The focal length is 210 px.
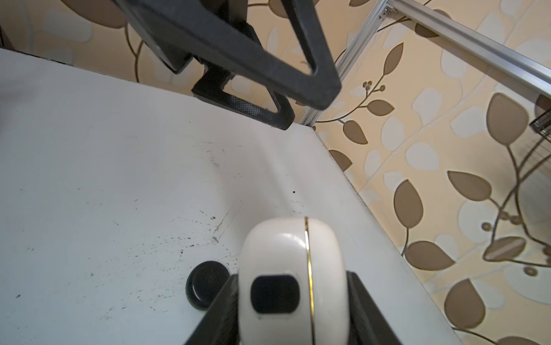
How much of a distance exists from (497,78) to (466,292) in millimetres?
431

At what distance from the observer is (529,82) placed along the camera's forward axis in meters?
0.343

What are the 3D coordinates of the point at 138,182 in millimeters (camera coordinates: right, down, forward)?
(-188, 12, 308)

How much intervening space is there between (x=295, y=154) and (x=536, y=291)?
21.14 inches

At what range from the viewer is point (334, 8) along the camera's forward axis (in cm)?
54.7

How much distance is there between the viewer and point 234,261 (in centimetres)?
29.8

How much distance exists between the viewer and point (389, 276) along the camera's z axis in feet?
1.425

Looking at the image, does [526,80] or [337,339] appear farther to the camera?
[526,80]

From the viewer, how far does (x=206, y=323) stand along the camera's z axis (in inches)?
2.69

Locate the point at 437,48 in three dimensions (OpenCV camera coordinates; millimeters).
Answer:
(402, -288, 481)

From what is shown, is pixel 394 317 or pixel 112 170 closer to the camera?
pixel 112 170

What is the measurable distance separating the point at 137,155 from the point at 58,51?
0.954 feet

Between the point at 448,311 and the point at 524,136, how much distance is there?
38.0cm

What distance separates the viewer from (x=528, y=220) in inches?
14.15

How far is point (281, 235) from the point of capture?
90mm

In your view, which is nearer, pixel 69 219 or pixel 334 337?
pixel 334 337

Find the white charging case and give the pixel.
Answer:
(286, 241)

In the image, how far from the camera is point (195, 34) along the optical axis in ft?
0.237
